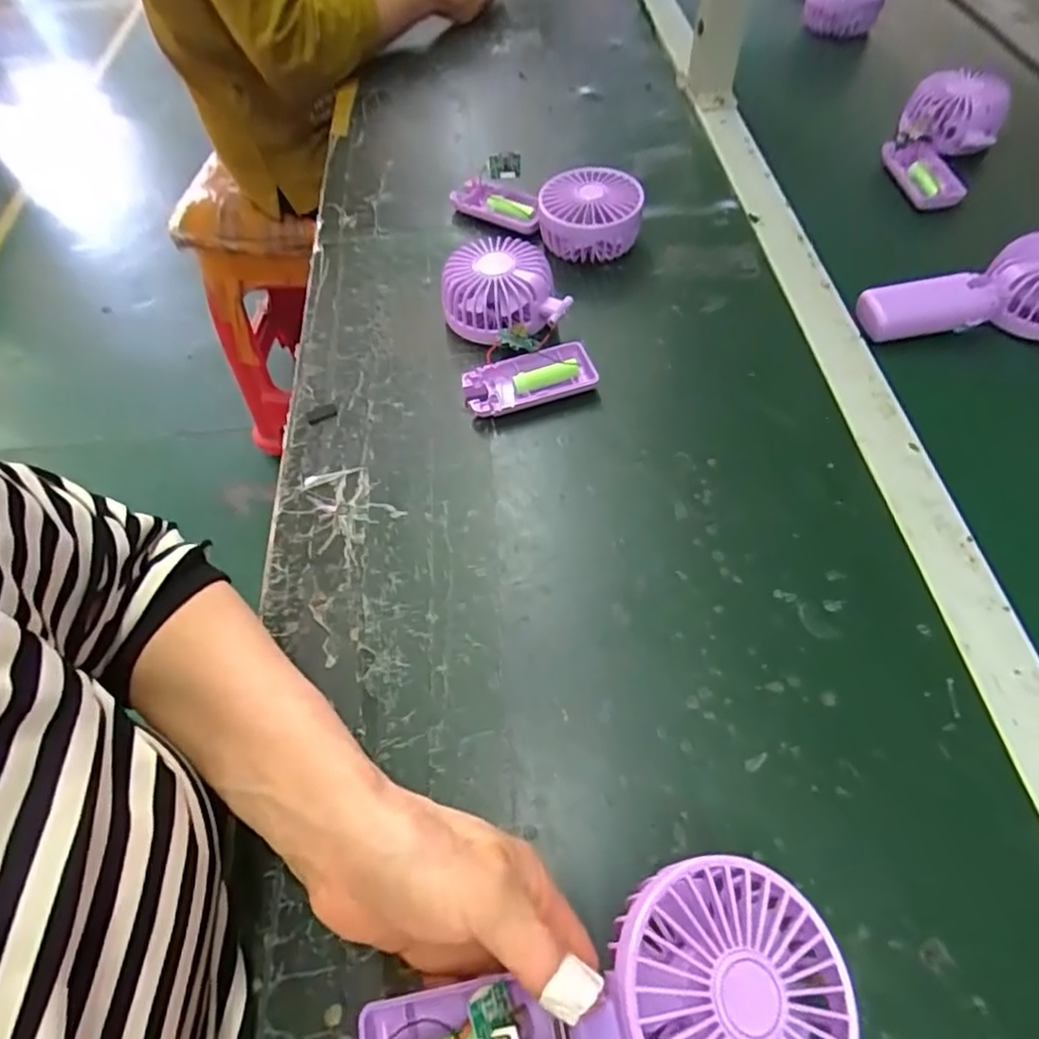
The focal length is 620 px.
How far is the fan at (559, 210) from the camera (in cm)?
54.8
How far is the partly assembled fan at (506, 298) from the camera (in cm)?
48.1
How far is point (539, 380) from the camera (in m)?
0.44
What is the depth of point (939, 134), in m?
0.57
